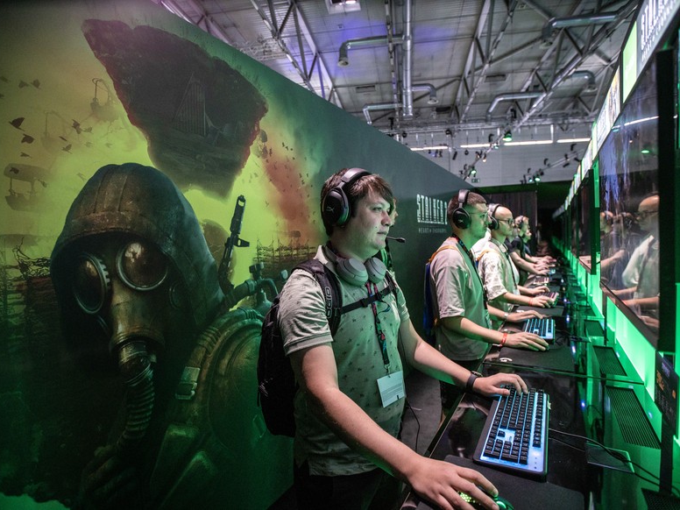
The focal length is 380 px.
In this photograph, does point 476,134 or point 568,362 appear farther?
point 476,134

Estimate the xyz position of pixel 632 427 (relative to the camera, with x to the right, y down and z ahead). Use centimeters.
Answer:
(102, 60, 129)

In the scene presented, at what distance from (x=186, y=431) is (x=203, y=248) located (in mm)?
810

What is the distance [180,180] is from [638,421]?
2.02 m

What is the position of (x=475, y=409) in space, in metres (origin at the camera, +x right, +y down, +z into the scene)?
(0.48, 0.55, 1.33)

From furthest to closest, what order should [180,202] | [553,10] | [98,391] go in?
[553,10]
[180,202]
[98,391]

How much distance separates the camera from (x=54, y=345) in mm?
1240

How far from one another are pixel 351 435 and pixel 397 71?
25.1 feet

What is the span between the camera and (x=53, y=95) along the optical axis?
48.9 inches

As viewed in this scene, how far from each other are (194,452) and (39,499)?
0.59 meters

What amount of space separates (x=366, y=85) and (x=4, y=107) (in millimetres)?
8869

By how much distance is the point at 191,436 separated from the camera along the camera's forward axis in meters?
1.70

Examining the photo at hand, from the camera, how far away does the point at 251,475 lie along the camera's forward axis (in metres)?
2.04

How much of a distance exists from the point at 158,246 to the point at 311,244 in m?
1.15

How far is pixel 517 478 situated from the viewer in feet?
3.09

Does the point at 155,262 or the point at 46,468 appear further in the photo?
the point at 155,262

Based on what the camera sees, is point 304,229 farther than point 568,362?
Yes

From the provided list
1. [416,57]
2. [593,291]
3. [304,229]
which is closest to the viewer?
[304,229]

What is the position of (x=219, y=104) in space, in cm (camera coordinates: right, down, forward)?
(-58, -72, 183)

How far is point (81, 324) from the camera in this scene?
1313 mm

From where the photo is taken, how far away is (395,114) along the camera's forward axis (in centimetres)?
1086

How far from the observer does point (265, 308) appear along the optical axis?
6.88 feet

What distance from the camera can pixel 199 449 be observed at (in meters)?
1.73
